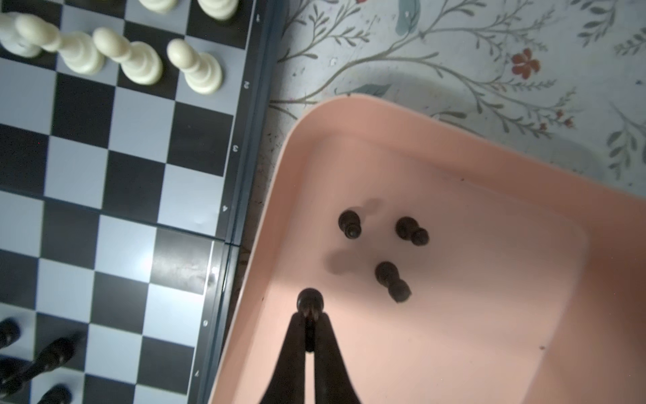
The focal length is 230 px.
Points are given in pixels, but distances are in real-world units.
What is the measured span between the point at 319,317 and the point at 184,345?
0.08 m

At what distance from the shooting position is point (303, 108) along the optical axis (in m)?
0.12

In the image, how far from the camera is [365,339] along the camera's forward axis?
0.436 feet

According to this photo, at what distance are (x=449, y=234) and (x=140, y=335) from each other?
0.17m

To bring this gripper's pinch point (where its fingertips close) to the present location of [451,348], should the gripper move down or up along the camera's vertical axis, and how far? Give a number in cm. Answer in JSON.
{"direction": "down", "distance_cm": 3.4}

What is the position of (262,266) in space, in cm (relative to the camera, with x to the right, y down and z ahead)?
(-2.3, 3.1, 10.6)

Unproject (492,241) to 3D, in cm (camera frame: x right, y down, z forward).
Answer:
(10.2, 2.4, 12.7)

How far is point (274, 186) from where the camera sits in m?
0.09

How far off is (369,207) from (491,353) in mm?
111

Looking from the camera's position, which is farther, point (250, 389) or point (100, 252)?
point (250, 389)

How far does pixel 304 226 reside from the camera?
0.13 metres

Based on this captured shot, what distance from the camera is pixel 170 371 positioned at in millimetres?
118

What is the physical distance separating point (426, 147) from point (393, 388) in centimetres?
13.4

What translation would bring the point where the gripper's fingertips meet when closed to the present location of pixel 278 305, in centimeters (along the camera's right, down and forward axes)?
(-1.8, 0.9, 3.7)

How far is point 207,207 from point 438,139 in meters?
0.11

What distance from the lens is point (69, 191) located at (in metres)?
0.11

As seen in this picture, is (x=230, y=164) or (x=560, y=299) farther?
(x=560, y=299)

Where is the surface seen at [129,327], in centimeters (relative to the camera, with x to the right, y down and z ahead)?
(-9.3, 6.2, 11.5)

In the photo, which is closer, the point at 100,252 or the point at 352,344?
the point at 100,252

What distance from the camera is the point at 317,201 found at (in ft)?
0.41

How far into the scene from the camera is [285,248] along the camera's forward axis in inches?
5.03

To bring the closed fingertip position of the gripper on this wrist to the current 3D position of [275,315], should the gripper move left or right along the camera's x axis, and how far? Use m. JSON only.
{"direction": "left", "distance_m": 0.020}

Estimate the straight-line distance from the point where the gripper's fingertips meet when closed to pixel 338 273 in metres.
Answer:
0.04

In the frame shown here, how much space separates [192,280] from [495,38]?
19.4 centimetres

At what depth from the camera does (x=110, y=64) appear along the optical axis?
0.10 m
